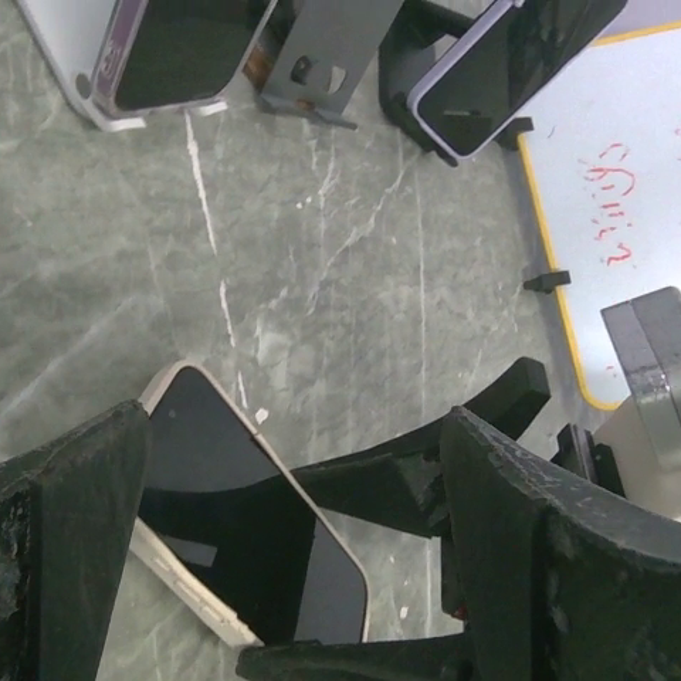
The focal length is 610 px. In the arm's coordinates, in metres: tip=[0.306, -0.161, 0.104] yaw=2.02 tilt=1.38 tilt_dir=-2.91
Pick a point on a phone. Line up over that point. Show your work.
Phone: pixel (237, 542)
Spot straight below the gripper: (83, 466)
Offset right in the image: about 0.054 m
Offset up in the image: about -0.022 m
Image right, in the arm's axes = (cos(yaw), sin(yaw)) = (cos(2.02), sin(2.02)) = (-0.434, 0.901)
Image up, in the arm's axes = (-sin(yaw), cos(yaw)) = (-0.901, -0.434)
Move = offset right * image right + offset up * image up = 0.054 * (-0.434, 0.901) + (-0.022) * (-0.901, -0.434) = (-0.004, 0.058) m
Target = tip + move = (0.306, -0.161) + (-0.004, 0.058) = (0.302, -0.103) m
Length of the move = sqrt((-0.004)^2 + 0.058^2) = 0.058 m
Lined up already (within 0.02 m)? 0.058 >= 0.02, so no
